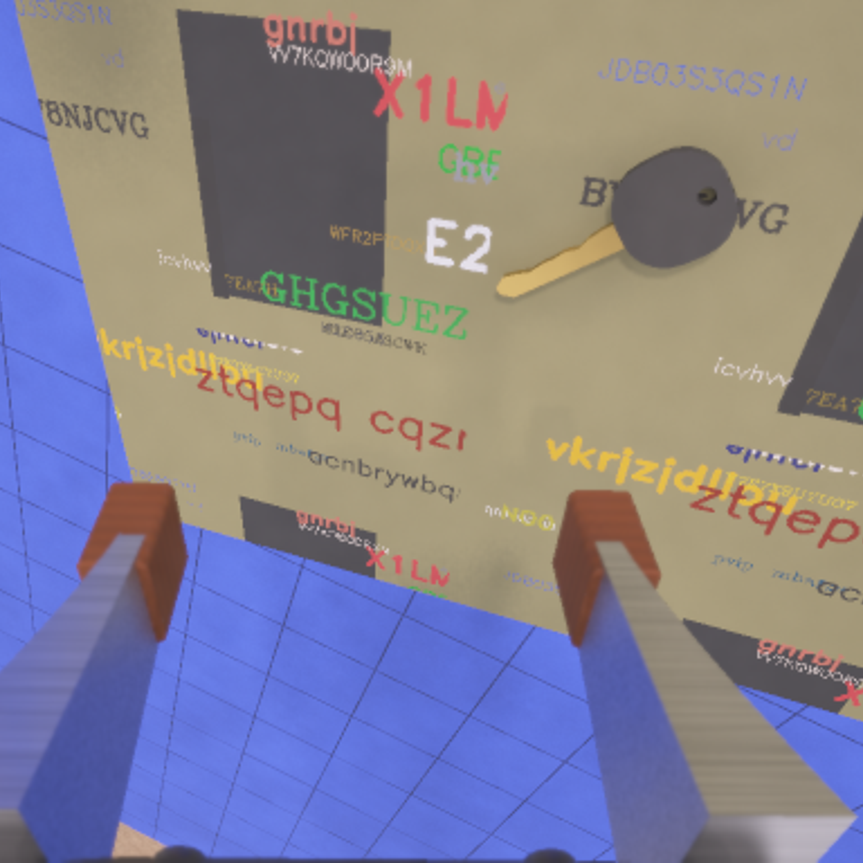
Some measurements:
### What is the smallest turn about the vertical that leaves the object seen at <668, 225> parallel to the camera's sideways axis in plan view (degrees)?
33

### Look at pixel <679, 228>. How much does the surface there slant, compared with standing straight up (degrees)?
90

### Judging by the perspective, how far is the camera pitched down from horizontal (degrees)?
50

